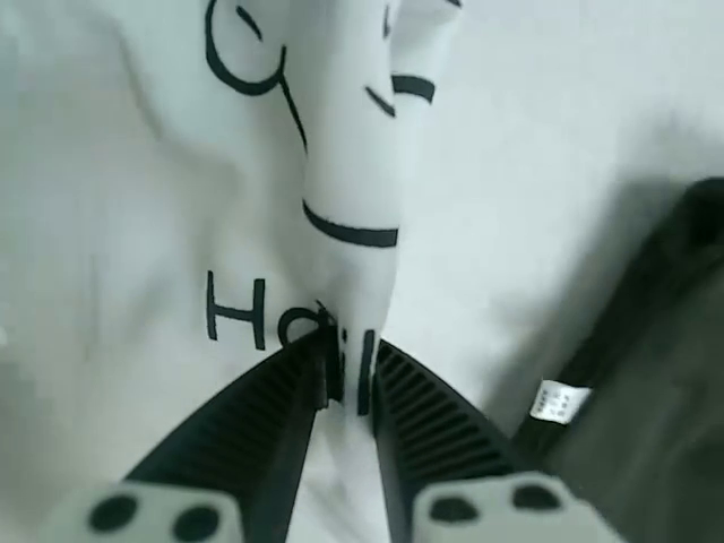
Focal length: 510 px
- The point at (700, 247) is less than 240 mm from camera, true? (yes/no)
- yes
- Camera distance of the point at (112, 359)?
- 200 mm
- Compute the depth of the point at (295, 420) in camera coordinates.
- 102 mm
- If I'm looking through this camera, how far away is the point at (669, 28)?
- 144 mm
